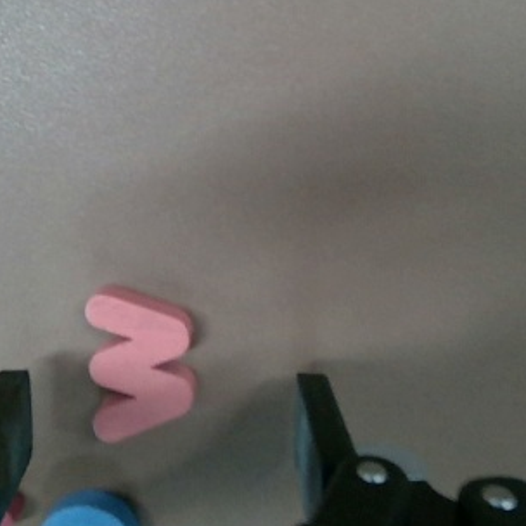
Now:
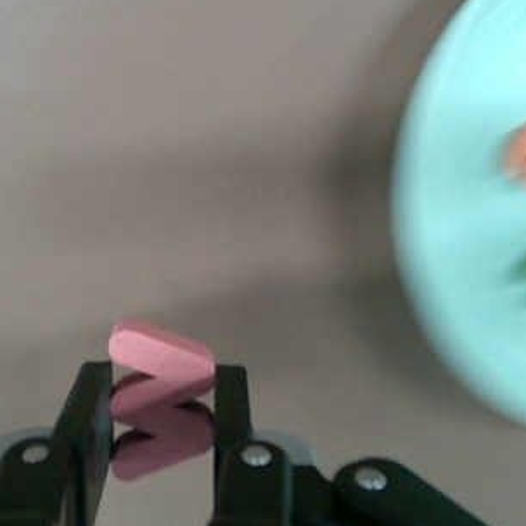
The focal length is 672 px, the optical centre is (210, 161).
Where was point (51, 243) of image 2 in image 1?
out of view
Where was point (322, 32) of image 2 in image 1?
out of view
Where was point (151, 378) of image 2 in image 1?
moved
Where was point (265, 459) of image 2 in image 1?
on the gripper
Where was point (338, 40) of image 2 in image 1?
out of view
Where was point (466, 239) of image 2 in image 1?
out of view
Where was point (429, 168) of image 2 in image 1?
out of view
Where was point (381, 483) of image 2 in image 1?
on the gripper
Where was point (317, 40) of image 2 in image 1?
out of view
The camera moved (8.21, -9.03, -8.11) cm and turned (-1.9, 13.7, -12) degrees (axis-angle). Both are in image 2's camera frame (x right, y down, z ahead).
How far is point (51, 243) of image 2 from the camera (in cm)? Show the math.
Match in image 1: out of view, so can't triangulate
Depth by eye: about 23.9 cm
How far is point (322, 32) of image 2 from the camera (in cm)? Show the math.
Match in image 1: out of view, so can't triangulate
Depth by eye: about 24.3 cm
